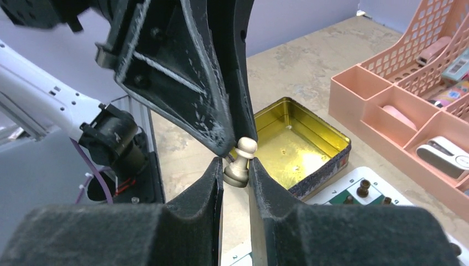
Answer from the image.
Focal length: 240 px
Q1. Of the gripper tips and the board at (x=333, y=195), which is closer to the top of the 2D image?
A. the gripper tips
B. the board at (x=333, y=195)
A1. A. the gripper tips

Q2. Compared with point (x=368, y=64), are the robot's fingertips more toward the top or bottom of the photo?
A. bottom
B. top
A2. A. bottom

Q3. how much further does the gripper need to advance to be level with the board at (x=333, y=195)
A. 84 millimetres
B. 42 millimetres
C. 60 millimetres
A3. A. 84 millimetres

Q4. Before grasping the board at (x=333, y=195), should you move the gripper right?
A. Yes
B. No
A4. A. Yes

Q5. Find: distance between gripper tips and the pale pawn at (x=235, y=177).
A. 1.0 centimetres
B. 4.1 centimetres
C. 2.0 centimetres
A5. C. 2.0 centimetres

